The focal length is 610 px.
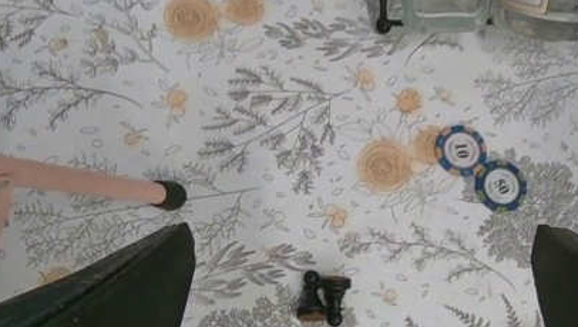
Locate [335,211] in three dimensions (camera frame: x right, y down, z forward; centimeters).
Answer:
(3.4, 3.4, 43.5)

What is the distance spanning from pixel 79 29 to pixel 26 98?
0.06 meters

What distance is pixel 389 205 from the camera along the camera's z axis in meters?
0.44

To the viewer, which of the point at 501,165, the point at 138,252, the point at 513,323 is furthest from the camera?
the point at 501,165

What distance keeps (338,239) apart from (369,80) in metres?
0.12

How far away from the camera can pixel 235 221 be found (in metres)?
0.43

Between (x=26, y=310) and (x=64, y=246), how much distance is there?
13.62 inches

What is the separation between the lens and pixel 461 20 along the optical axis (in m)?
0.43

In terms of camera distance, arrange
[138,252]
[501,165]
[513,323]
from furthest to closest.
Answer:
[501,165] > [513,323] > [138,252]

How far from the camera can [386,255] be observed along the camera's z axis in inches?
16.85

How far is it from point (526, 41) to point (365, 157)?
0.559ft

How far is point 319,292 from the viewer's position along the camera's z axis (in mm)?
416

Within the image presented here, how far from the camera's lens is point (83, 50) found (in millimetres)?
461

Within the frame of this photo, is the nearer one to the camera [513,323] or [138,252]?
[138,252]

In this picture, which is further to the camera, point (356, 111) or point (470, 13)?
point (356, 111)

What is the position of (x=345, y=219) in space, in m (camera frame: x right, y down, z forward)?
(0.041, 0.040, 0.434)

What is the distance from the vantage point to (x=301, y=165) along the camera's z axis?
17.47 inches

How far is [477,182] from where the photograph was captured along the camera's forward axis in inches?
17.44

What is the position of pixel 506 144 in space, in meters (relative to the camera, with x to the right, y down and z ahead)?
(0.168, -0.015, 0.455)

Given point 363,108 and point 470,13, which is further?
point 363,108

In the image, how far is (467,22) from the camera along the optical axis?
0.43 metres

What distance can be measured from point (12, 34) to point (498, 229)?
37.7 centimetres
